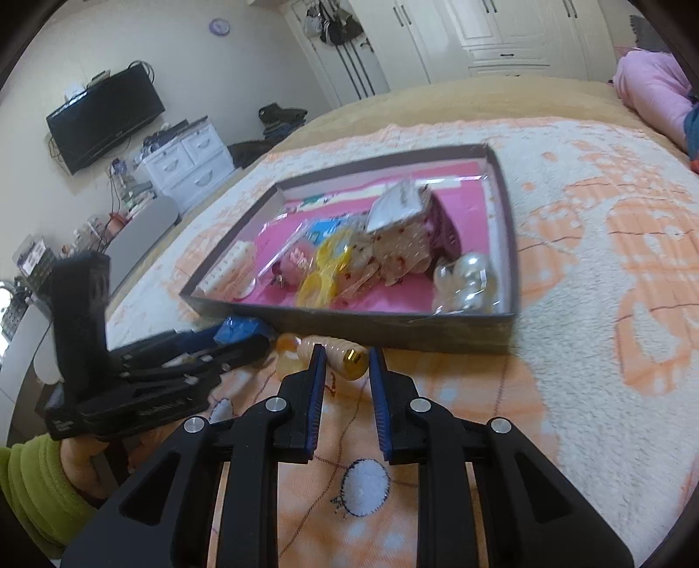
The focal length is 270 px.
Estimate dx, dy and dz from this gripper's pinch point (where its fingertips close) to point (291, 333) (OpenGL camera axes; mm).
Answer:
(-42, 3, -64)

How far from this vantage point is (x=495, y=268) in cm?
17.0

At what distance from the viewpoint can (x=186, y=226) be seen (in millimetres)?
603

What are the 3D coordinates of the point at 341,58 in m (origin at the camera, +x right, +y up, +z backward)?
(-0.065, 2.702, -2.308)

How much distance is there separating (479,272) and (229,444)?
0.452 feet

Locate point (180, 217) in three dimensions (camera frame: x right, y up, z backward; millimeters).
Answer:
(-945, 393, -1273)

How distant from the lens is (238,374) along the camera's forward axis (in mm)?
188

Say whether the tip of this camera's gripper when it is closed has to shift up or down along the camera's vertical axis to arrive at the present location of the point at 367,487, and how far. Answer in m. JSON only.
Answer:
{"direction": "down", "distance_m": 0.061}

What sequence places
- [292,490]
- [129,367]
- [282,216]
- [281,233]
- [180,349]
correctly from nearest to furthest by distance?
[292,490] < [129,367] < [180,349] < [281,233] < [282,216]

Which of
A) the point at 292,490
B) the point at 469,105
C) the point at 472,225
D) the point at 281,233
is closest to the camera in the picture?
the point at 292,490

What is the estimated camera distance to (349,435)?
0.129m

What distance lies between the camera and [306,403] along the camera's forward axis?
81mm

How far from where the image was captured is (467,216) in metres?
0.219

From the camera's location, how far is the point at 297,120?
2.052 metres

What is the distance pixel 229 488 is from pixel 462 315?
113 mm

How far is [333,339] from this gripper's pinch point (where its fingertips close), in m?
0.015

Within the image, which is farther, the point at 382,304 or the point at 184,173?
the point at 184,173

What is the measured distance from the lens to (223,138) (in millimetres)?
1784

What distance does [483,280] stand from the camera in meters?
0.130

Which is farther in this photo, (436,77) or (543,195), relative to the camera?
(436,77)

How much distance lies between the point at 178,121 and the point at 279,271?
2.044 m

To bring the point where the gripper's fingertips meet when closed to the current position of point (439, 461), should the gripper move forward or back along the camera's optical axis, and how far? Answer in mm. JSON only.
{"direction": "back", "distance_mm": 76}

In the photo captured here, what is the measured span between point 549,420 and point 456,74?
2681 millimetres

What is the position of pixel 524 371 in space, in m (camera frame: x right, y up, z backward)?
(0.094, -0.045, -0.114)

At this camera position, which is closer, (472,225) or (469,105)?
(472,225)

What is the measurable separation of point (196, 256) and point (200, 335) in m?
0.275

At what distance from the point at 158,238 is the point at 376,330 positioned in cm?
144.3
